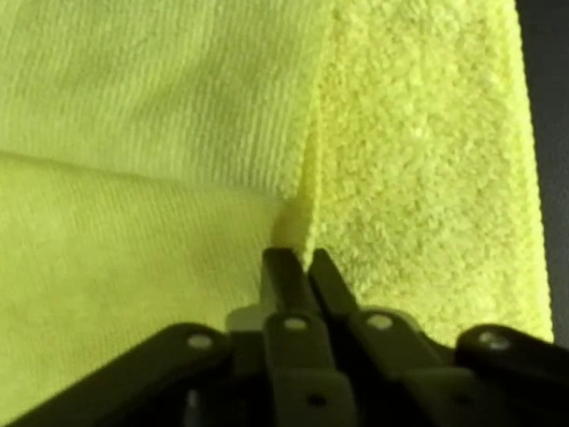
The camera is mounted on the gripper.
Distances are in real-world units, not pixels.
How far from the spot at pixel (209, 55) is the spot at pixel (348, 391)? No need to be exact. approximately 8 centimetres
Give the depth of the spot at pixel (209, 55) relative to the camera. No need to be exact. approximately 15 centimetres
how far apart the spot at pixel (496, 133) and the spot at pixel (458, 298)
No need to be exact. approximately 4 centimetres
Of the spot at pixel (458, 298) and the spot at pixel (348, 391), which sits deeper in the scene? the spot at pixel (458, 298)
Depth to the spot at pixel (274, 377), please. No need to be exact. approximately 10 centimetres
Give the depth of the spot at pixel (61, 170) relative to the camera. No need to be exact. approximately 16 centimetres
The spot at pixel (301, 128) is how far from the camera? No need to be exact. approximately 15 centimetres
